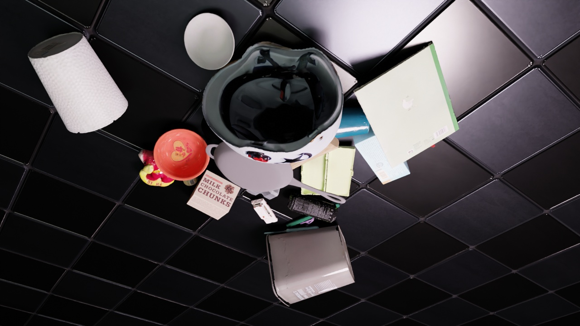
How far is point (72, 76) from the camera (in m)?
0.76
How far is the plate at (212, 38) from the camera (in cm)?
80.0
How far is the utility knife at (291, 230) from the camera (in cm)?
129.8
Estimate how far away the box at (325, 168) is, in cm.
108.2
